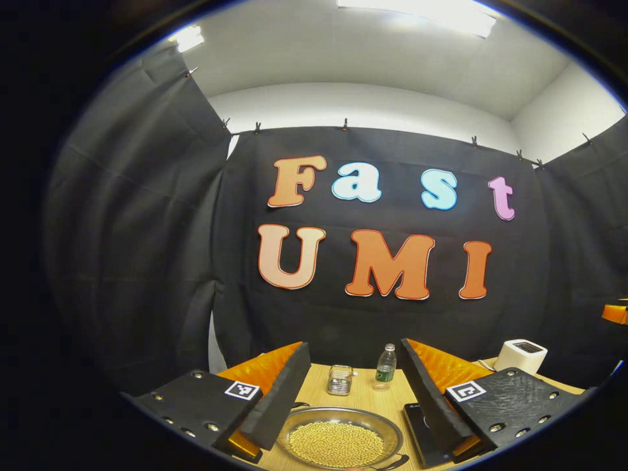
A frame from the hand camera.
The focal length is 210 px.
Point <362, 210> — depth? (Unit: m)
About 0.796 meters.
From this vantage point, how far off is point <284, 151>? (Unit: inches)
About 36.0 inches.
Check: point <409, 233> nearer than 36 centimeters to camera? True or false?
False.
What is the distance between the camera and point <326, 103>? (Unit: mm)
About 1127 millimeters.
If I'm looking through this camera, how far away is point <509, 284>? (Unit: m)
About 0.530 meters.
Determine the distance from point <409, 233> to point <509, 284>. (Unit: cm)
About 50.1 centimeters.
